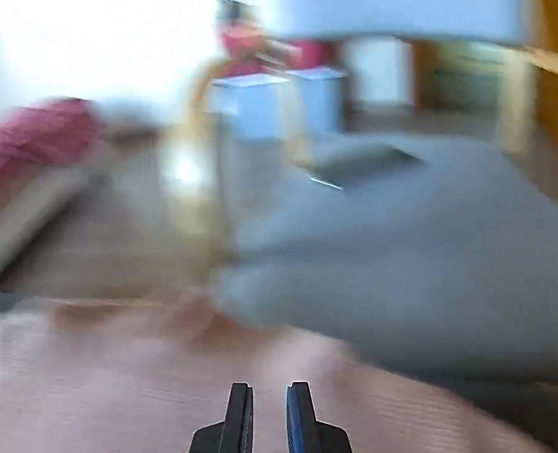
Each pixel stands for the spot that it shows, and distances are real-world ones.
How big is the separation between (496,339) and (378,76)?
6.712ft

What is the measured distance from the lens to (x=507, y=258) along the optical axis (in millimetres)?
394

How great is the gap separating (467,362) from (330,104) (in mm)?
1845

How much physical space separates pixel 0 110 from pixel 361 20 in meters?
3.03

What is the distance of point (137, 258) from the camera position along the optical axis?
4.310ft

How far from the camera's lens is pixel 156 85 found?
2.29m

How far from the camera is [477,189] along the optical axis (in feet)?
1.75

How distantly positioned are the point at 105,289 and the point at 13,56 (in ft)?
7.44

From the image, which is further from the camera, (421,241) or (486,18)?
(486,18)

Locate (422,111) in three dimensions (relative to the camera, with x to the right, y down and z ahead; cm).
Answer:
(87.5, -73.9, 222.9)

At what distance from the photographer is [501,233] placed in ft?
1.42

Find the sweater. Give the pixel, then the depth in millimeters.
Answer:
(147,411), 196 millimeters

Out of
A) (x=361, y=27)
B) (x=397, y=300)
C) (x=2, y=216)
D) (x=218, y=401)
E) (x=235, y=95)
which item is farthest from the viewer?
(x=235, y=95)

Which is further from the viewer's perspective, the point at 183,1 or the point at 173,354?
the point at 183,1

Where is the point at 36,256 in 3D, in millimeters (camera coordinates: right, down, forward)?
(-1034, 87, 1437)

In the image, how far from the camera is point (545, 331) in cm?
30.8

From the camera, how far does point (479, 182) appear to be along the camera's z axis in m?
0.55

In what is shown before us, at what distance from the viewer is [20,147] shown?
136.3 cm
